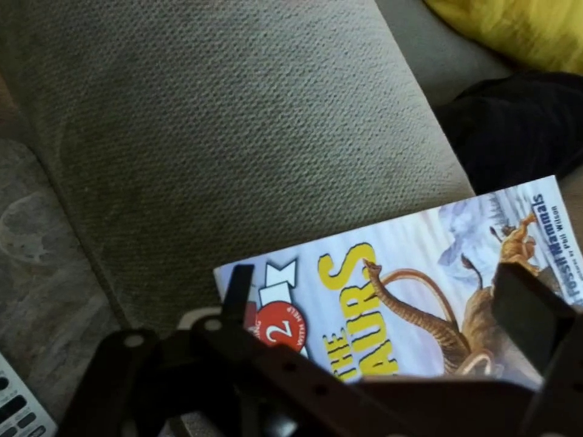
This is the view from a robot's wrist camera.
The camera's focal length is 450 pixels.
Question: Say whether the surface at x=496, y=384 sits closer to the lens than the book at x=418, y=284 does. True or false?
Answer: True

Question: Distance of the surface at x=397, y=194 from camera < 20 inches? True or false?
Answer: True

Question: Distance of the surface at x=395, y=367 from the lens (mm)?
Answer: 210

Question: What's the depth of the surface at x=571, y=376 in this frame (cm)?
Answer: 8.6

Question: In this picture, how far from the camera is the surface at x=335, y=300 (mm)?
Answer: 206

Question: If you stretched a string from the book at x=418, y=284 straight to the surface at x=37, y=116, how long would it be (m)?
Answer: 0.225

